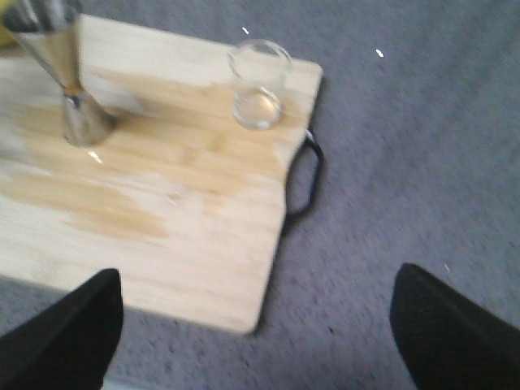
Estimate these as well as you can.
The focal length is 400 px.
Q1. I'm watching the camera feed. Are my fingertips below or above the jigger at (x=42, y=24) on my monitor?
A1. below

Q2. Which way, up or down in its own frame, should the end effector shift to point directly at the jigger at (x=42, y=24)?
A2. up

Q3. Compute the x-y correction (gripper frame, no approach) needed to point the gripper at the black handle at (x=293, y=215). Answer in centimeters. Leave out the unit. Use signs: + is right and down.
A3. (2.6, 6.1)

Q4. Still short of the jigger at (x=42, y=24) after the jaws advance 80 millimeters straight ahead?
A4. yes

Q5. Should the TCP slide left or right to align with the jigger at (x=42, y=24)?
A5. left

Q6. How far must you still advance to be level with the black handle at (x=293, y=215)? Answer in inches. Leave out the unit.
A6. 7.4

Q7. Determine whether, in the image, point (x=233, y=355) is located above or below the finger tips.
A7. below

